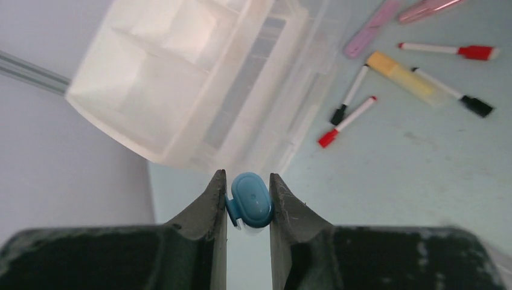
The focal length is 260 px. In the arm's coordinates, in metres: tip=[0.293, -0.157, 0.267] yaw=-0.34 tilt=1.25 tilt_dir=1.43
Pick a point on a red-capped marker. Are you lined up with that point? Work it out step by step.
Red-capped marker: pixel (326, 140)
Spot straight below the gripper: (351, 207)
Gap right in the picture ≈ -0.023 m
Gap up in the picture ≈ 0.100 m
Picture right, in the arm's axes = (cos(yaw), sin(yaw)) = (cos(-0.34), sin(-0.34)) = (0.943, -0.333)
Picture up, in the arm's axes = (-sin(yaw), cos(yaw)) = (0.333, 0.943)
Move = gap right × picture right + gap up × picture up = -0.023 × (0.943, -0.333) + 0.100 × (0.333, 0.943) = (0.012, 0.102) m
Target = tip + move = (0.293, -0.157) + (0.012, 0.102) = (0.305, -0.055) m
Distance to move = √(0.012² + 0.102²) = 0.103 m
Lined up (within 0.02 m)? 0.103 ≥ 0.02, so no
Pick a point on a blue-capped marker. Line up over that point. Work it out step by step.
Blue-capped marker: pixel (249, 206)
Spot straight below the gripper: (351, 207)
Gap right in the picture ≈ 0.019 m (measured parallel to the ground, though from here the point appears left of the landing spot)
Gap up in the picture ≈ -0.020 m
Picture right, in the arm's axes = (cos(yaw), sin(yaw)) = (cos(-0.34), sin(-0.34)) = (0.943, -0.333)
Picture up, in the arm's axes = (-sin(yaw), cos(yaw)) = (0.333, 0.943)
Move = gap right × picture right + gap up × picture up = 0.019 × (0.943, -0.333) + (-0.020) × (0.333, 0.943) = (0.011, -0.025) m
Target = tip + move = (0.293, -0.157) + (0.011, -0.025) = (0.304, -0.182) m
Distance to move = √(0.011² + (-0.025)²) = 0.027 m
Already lined up (within 0.02 m)? 0.027 ≥ 0.02, so no
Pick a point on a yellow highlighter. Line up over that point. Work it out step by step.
Yellow highlighter: pixel (381, 63)
Spot straight below the gripper: (351, 207)
Gap right in the picture ≈ 0.070 m
Gap up in the picture ≈ 0.199 m
Picture right, in the arm's axes = (cos(yaw), sin(yaw)) = (cos(-0.34), sin(-0.34)) = (0.943, -0.333)
Picture up, in the arm's axes = (-sin(yaw), cos(yaw)) = (0.333, 0.943)
Move = gap right × picture right + gap up × picture up = 0.070 × (0.943, -0.333) + 0.199 × (0.333, 0.943) = (0.132, 0.164) m
Target = tip + move = (0.293, -0.157) + (0.132, 0.164) = (0.425, 0.007) m
Distance to move = √(0.132² + 0.164²) = 0.211 m
Already lined up (within 0.02 m)? 0.211 ≥ 0.02, so no
